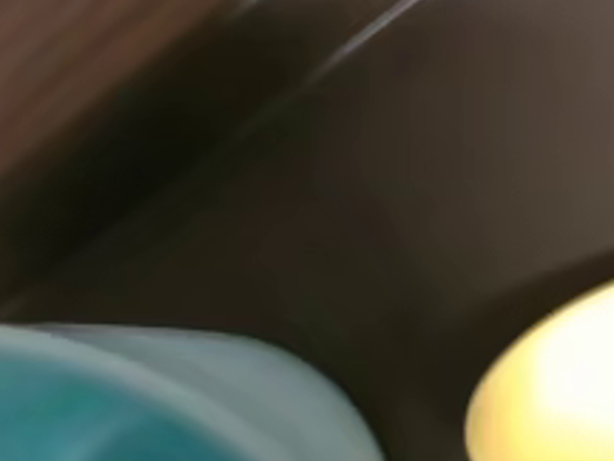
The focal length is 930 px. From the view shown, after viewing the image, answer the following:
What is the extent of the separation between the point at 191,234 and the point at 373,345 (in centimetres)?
3.6

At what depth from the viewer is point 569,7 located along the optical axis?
5.88 inches

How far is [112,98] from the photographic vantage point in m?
0.168

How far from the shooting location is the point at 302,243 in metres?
0.156

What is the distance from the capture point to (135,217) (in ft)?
0.540

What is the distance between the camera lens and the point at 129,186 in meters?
0.165

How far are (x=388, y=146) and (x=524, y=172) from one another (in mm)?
23

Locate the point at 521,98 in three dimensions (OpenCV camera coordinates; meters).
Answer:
(0.035, -0.022, 0.150)

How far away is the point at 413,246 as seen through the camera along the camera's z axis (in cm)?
15.1

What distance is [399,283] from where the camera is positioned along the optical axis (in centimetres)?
15.1

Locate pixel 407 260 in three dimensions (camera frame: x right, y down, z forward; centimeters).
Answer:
(1.7, 0.5, 15.1)

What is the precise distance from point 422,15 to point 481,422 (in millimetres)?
67

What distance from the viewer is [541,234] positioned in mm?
146

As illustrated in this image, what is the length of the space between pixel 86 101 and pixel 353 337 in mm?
61

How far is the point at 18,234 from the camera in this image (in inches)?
6.68

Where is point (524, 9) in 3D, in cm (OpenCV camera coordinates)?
(3.6, -3.6, 15.1)
